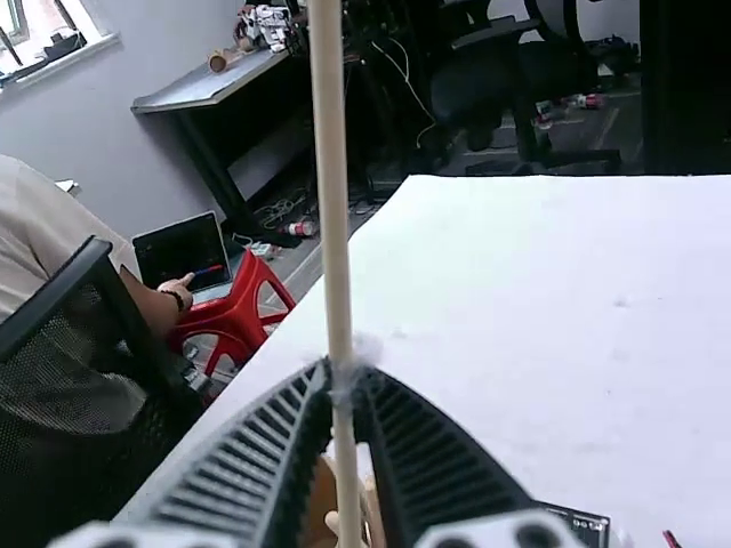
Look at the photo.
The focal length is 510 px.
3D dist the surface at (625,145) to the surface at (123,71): 6.5 feet
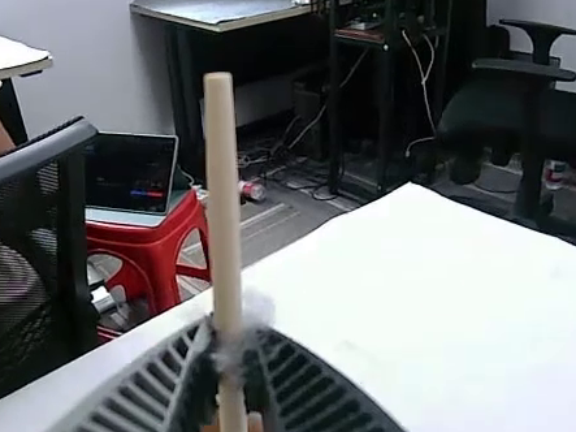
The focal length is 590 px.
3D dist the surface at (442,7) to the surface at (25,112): 5.0 feet
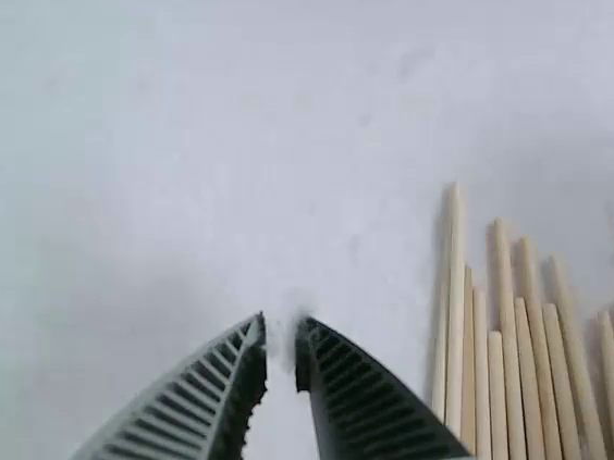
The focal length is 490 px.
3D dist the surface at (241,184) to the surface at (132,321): 0.3 feet
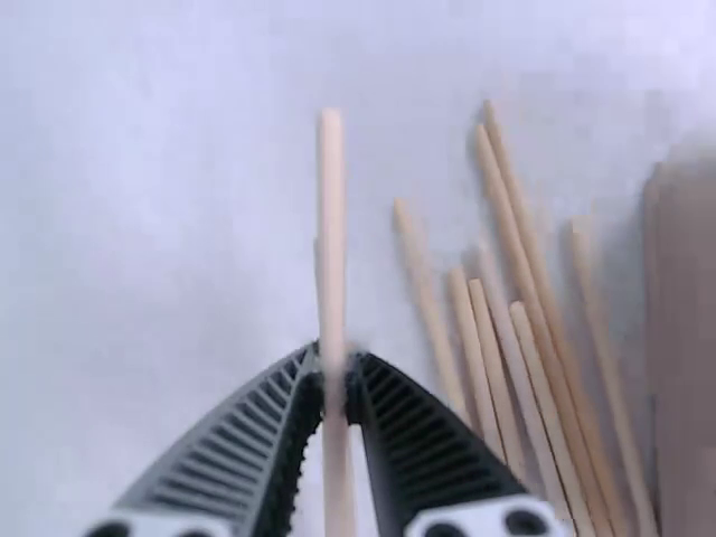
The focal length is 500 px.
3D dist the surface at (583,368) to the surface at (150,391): 0.5 feet
